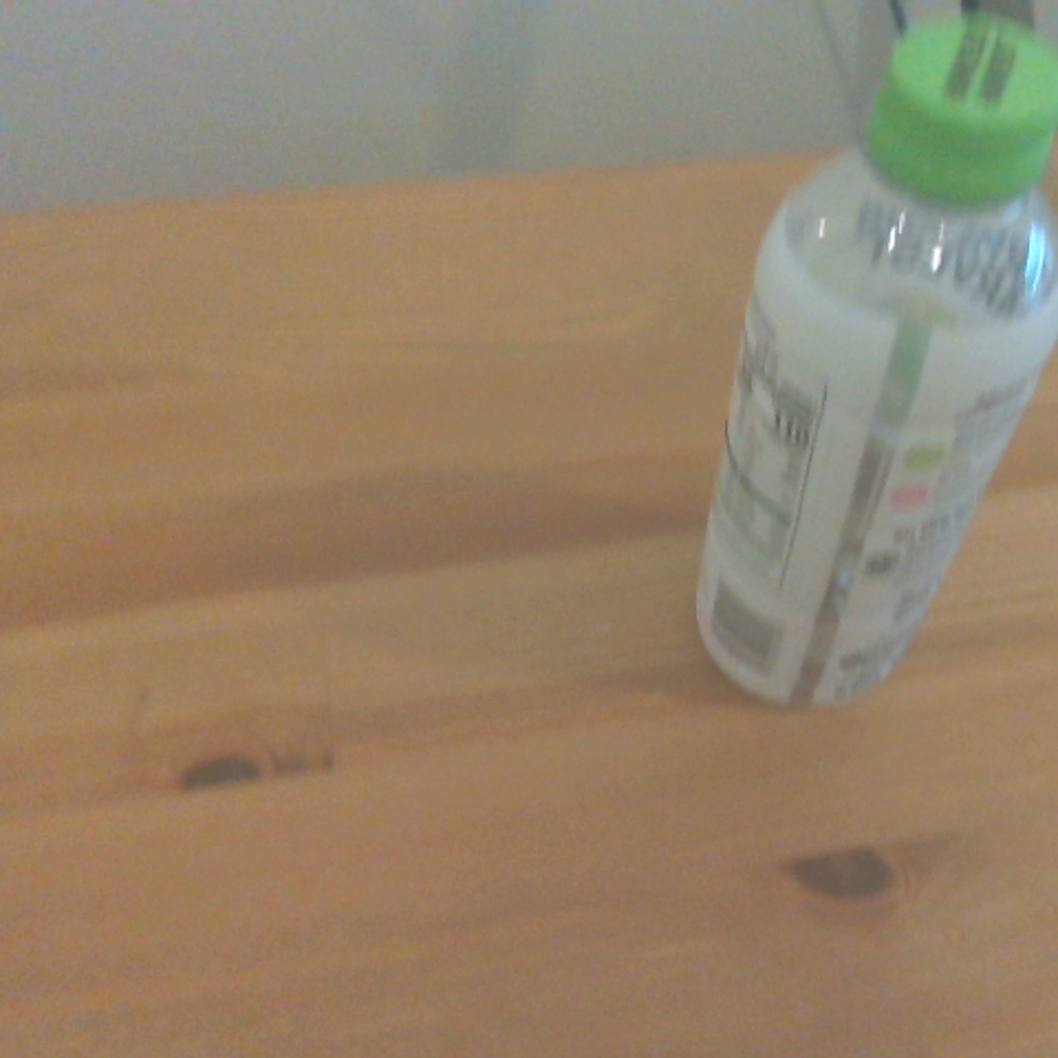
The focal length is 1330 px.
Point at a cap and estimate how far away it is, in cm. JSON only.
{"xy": [966, 111], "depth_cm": 23.7}
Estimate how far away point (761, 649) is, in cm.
34.7
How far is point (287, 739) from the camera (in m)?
0.347
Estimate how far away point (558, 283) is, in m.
0.447
